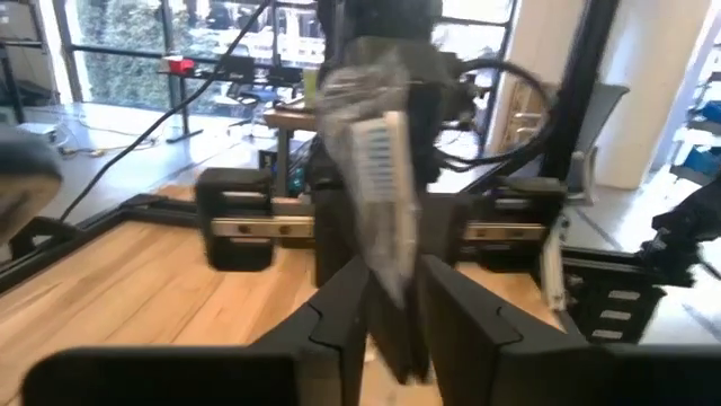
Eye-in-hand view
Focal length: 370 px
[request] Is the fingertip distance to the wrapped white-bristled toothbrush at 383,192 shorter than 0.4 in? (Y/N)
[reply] N
